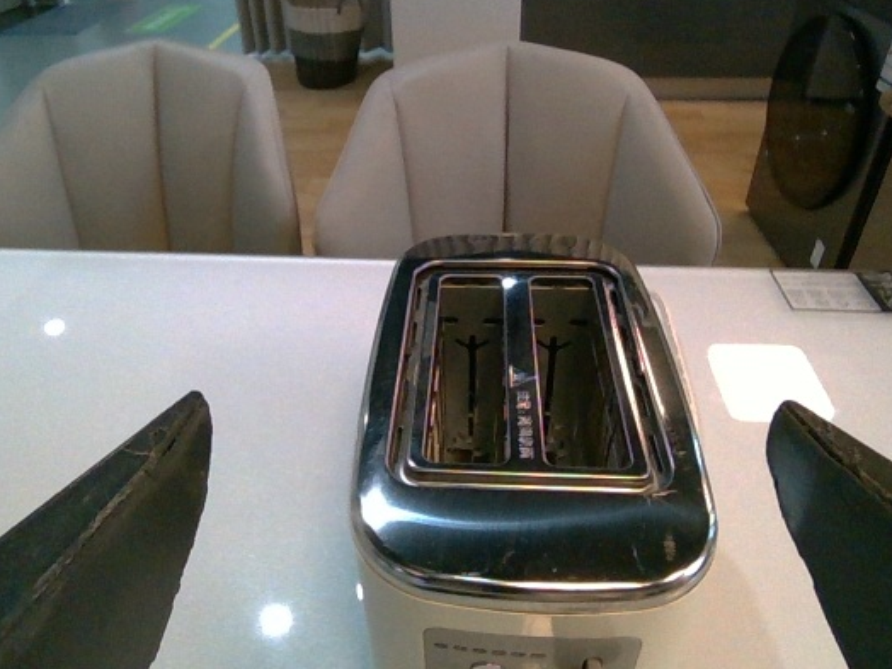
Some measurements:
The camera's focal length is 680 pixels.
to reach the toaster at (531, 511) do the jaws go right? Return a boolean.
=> true
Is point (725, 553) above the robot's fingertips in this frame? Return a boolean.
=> false
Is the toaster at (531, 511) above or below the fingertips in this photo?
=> below
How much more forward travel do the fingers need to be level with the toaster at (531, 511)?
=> 0.108 m
